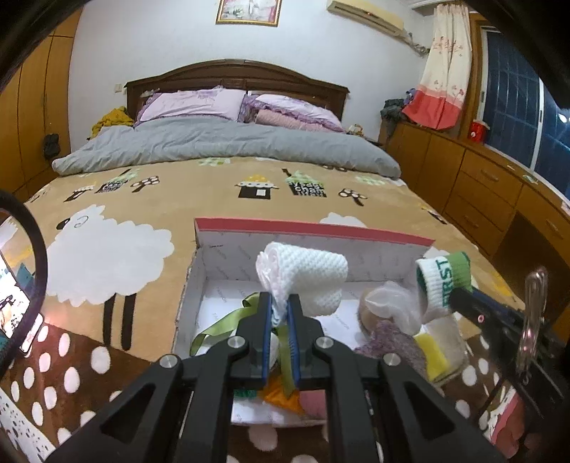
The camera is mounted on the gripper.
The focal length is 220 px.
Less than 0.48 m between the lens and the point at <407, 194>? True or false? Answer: False
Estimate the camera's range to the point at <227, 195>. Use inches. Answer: 19.4 in
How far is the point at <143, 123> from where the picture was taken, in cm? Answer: 103.5 cm
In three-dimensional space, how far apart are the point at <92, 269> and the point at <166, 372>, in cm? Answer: 30.7 cm
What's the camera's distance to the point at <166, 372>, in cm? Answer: 5.5 cm
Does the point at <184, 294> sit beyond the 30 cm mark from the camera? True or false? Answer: False
